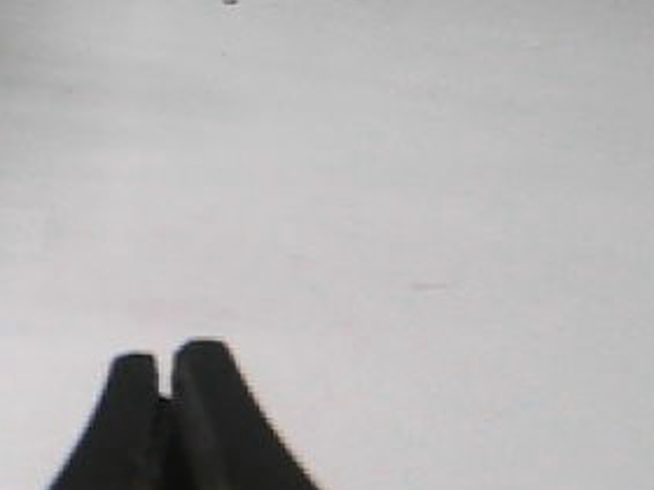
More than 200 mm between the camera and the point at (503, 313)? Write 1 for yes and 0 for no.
1
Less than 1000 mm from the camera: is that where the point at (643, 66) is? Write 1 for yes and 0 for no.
1
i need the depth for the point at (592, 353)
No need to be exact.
~439 mm
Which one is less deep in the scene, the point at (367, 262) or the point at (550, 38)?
the point at (367, 262)
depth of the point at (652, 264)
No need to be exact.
~495 mm
